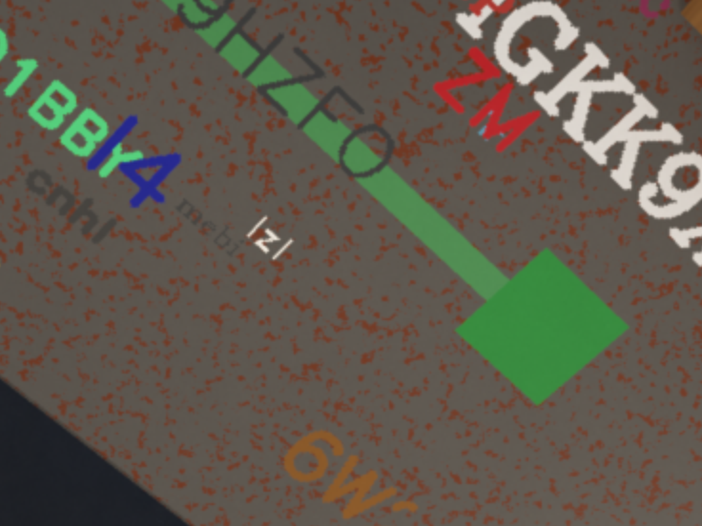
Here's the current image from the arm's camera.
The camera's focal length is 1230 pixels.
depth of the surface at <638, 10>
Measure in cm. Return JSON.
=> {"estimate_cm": 20.3}
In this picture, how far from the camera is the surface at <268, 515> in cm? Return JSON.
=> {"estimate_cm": 24.3}
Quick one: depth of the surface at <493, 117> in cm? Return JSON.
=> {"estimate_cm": 21.1}
